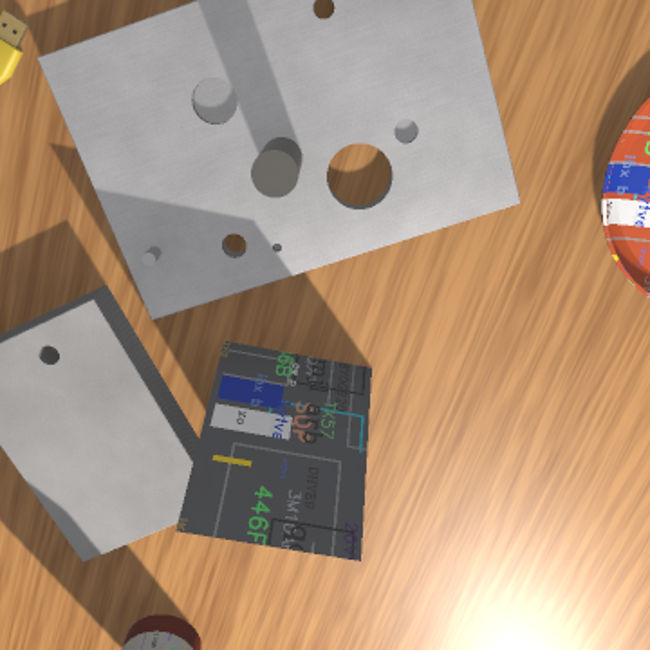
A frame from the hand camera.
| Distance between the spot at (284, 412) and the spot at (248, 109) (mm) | 152 |
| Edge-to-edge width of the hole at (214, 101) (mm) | 22 |
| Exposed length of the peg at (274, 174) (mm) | 53 |
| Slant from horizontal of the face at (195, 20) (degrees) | 0 |
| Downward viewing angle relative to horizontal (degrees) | 70 |
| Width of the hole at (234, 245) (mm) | 13 |
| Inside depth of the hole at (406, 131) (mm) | 4 |
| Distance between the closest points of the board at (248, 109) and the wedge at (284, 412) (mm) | 26 |
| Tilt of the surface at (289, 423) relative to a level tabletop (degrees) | 65 |
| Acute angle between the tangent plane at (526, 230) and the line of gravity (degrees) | 90 |
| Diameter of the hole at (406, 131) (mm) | 12 |
